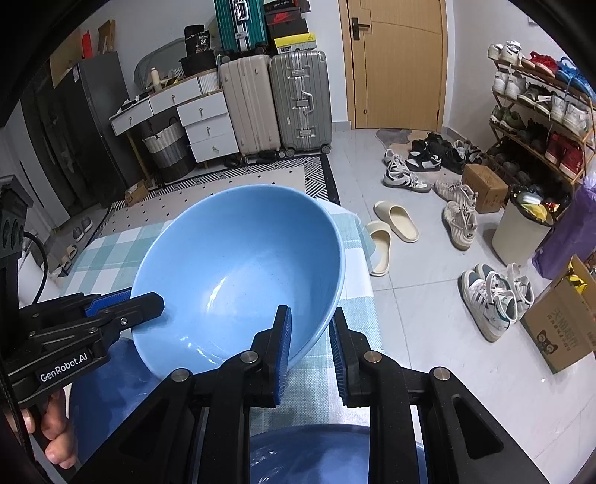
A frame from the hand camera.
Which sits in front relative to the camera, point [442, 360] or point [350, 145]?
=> point [442, 360]
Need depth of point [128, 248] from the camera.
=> approx. 36.9 cm
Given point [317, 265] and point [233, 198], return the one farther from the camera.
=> point [233, 198]
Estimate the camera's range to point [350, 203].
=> approx. 110.7 cm
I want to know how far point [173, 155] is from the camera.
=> approx. 145.8 cm
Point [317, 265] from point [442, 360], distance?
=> approx. 66.3 cm
